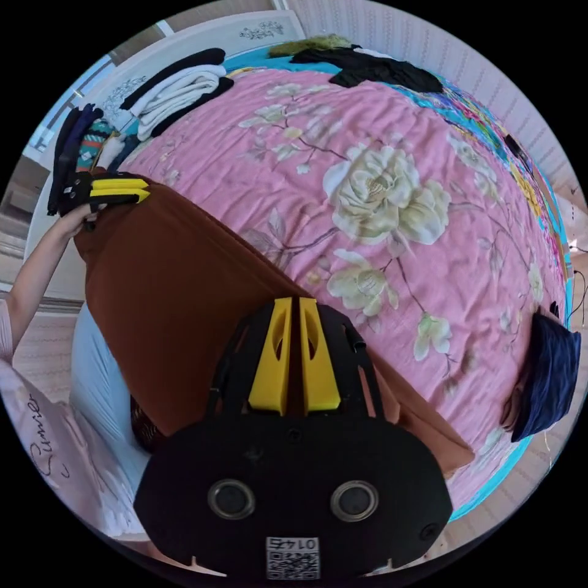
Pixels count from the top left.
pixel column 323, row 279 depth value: 195 mm.
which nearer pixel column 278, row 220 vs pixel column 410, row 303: Pixel column 410, row 303.
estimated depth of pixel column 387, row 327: 175 mm.
